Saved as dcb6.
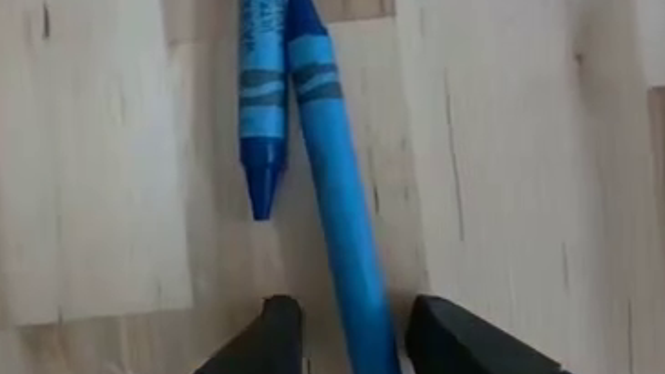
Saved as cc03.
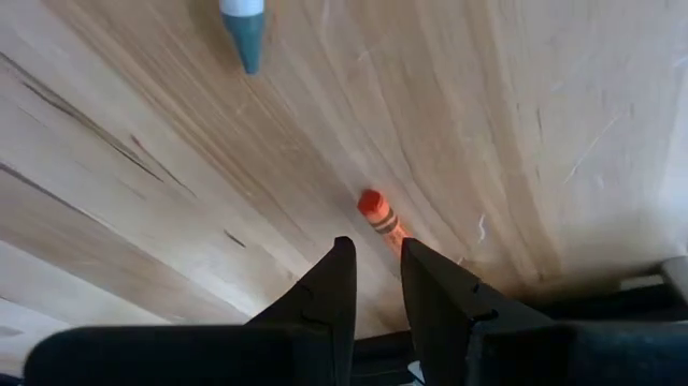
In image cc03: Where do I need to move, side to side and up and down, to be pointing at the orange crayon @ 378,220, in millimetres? left 2, then up 8
